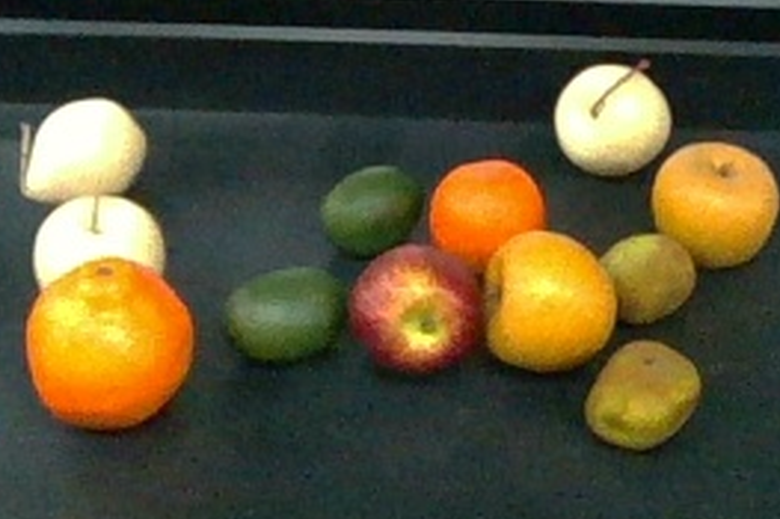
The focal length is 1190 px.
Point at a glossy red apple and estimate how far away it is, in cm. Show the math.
Position in the image: (416, 301)
Opposite edges: (348, 308), (481, 308)
Size in the image = 481 - 348 = 133 px
True size ≈ 8.4 cm
Distance from the camera = focal length × true size / size in the image = 1190 × 8.4 / 133 = 75.2 cm
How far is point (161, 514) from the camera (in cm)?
65.5
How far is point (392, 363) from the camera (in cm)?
73.6
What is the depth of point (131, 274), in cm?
70.9
